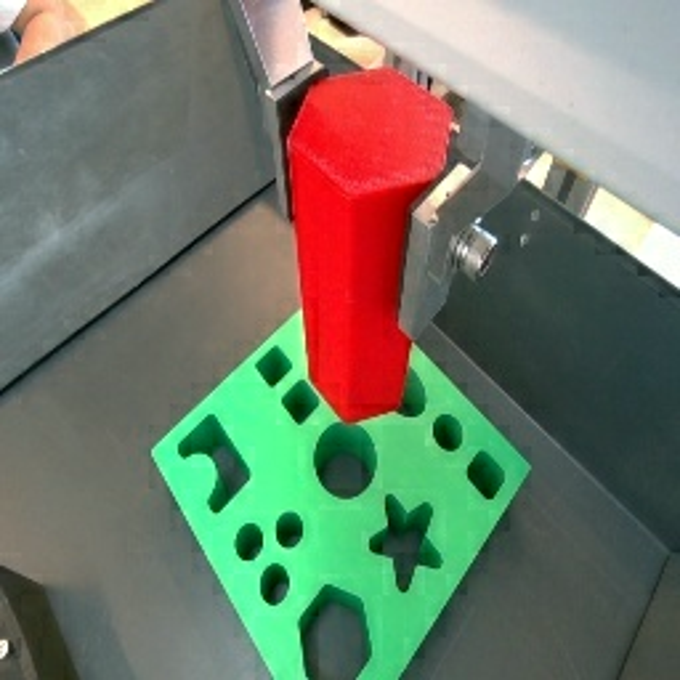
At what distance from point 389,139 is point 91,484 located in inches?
15.34

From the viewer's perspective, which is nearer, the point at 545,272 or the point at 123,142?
the point at 545,272

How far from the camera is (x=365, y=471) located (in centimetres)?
38.6

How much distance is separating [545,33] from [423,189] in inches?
2.03

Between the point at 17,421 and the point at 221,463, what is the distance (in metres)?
0.220

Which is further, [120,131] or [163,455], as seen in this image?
[120,131]

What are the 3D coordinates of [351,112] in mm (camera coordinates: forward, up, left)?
(128, 53, -6)

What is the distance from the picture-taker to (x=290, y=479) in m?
0.339

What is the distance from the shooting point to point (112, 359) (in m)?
0.449

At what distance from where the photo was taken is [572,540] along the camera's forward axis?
0.364m

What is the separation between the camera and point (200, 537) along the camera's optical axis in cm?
31.9

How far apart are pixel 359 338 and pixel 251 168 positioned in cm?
48.5

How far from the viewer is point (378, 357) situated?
156 millimetres

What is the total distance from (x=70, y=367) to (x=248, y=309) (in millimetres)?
196

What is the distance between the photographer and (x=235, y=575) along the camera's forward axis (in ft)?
1.004

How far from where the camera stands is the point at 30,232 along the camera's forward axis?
43.6 centimetres

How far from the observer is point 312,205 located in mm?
127

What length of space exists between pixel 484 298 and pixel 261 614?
287mm

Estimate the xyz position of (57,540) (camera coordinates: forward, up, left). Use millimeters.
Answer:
(365, -134, 245)

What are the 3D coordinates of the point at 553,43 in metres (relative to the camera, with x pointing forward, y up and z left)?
(0.065, 0.035, -0.035)

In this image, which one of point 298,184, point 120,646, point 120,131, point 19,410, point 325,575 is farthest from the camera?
point 120,131

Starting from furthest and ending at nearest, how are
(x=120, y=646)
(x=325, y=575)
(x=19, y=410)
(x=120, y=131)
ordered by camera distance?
1. (x=120, y=131)
2. (x=19, y=410)
3. (x=120, y=646)
4. (x=325, y=575)

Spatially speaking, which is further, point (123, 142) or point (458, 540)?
point (123, 142)
